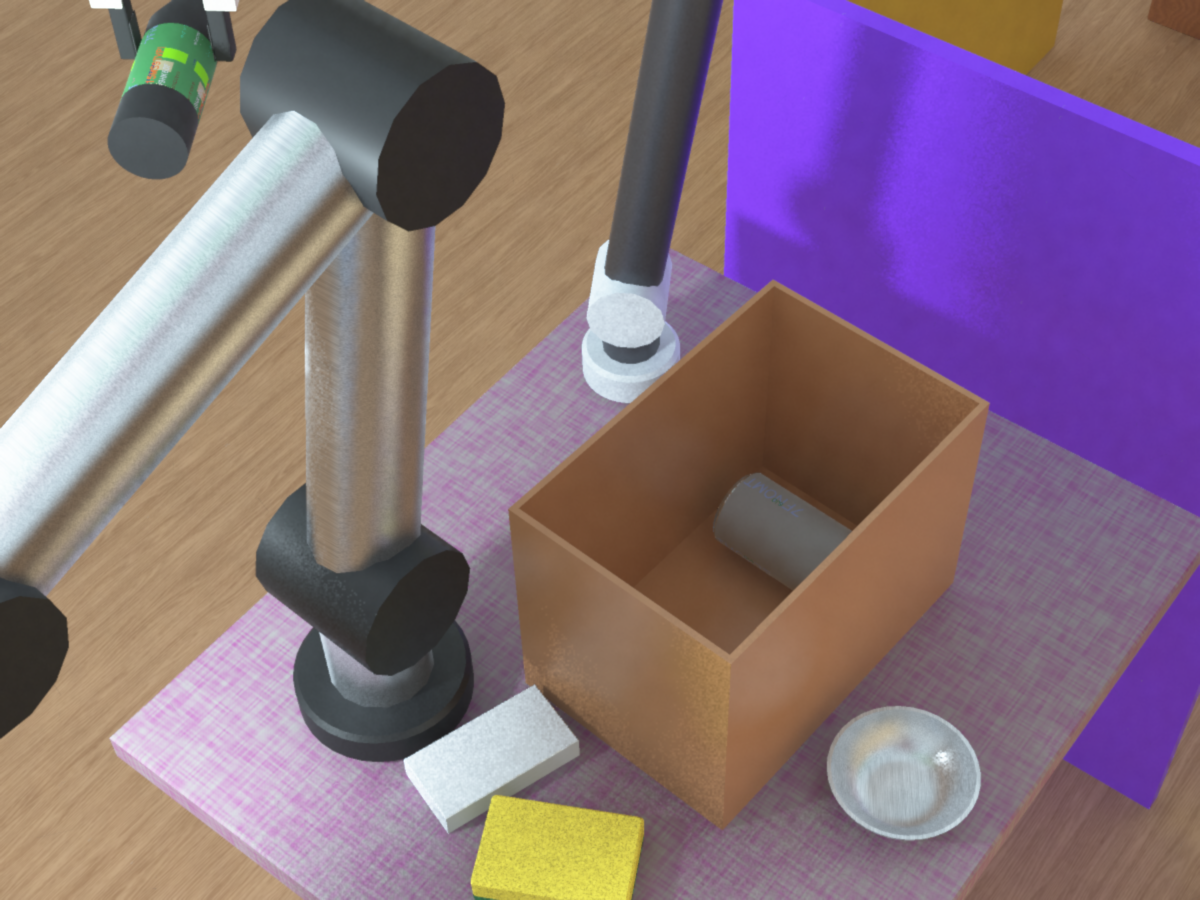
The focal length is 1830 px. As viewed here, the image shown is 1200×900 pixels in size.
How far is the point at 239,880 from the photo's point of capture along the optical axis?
2076 millimetres

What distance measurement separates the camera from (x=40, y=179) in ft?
9.42

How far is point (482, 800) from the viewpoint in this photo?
53.64 inches

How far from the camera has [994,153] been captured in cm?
162.7

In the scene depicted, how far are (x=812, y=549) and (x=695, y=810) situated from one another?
0.23 meters

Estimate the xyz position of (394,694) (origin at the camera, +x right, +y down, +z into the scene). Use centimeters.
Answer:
(-15.6, 18.5, 138.9)

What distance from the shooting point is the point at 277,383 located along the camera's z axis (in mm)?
2574

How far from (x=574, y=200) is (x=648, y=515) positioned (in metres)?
1.42

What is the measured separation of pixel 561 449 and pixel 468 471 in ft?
0.28

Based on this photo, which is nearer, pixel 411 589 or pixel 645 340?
pixel 411 589

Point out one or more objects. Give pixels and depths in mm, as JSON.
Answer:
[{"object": "bowl", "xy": [903, 773], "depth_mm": 1384}, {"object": "sponge", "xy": [556, 853], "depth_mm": 1323}]

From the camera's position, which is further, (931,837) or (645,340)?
(645,340)

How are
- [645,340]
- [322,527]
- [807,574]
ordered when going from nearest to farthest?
1. [322,527]
2. [807,574]
3. [645,340]

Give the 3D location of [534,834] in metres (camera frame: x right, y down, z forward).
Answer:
(-0.048, 0.280, 1.333)

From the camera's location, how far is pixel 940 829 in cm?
133.1

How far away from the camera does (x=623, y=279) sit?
1547mm

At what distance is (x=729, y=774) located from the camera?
1.31 meters

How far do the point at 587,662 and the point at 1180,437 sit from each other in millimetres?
674
